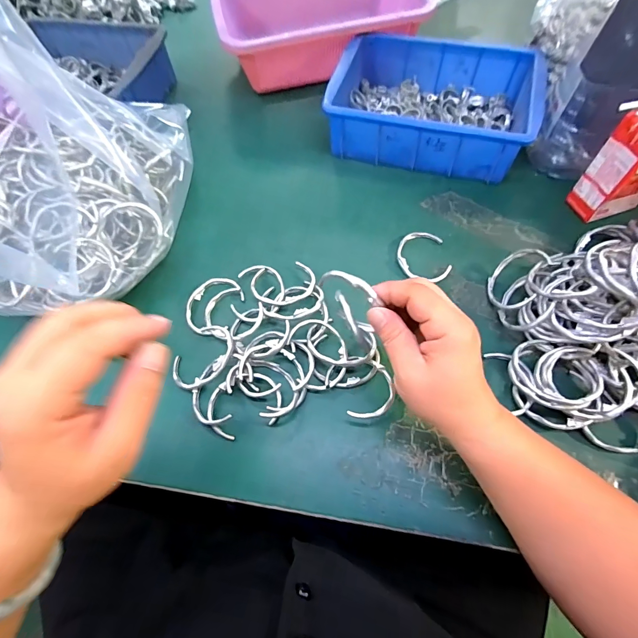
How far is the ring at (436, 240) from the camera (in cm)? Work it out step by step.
Endpoints: (398, 265), (452, 265)
Physical span ≈ 6.0 cm
Apparent span = 452 - 398 = 54 px
Focal length ≈ 360 px
Distance = focal length × physical span / apparent span = 360 × 6.0 / 54 = 40.0 cm
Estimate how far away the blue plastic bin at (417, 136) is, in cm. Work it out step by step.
Endpoints: (324, 97), (543, 119)
Physical span ≈ 28.5 cm
Apparent span = √((543 - 324)² + (119 - 97)²) = 220 px
Distance = focal length × physical span / apparent span = 360 × 28.5 / 220 = 46.6 cm
